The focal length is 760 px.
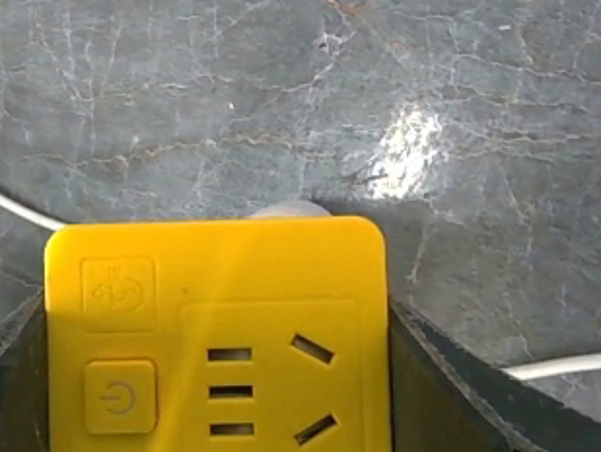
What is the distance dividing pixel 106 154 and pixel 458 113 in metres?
0.125

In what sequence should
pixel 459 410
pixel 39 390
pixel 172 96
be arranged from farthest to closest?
pixel 172 96 > pixel 39 390 > pixel 459 410

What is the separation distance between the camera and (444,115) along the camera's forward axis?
21.9cm

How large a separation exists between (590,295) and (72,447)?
14.1 cm

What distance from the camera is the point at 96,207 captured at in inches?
10.72

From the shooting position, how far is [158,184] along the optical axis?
0.261 meters

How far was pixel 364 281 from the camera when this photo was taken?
0.131 m

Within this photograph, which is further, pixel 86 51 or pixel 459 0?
pixel 86 51

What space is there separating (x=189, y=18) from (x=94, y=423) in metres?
0.163

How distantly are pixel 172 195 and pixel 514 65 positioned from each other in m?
0.117

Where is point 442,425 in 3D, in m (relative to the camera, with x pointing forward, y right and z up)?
(0.104, 0.019, -0.026)

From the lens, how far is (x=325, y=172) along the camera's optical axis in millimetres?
235

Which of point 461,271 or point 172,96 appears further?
point 172,96

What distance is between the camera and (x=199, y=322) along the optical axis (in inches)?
5.04

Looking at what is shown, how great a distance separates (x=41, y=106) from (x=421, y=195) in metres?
0.149

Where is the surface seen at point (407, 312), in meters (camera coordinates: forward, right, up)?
(0.136, 0.018, -0.015)

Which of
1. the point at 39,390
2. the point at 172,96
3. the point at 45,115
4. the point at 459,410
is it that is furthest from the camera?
the point at 45,115

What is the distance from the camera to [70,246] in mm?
128

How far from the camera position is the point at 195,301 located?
128 mm

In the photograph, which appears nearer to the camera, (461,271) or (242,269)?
(242,269)

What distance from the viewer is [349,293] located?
13.0 cm

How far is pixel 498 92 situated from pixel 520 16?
2.1 cm

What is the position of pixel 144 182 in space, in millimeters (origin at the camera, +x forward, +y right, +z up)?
(263, -55, 15)
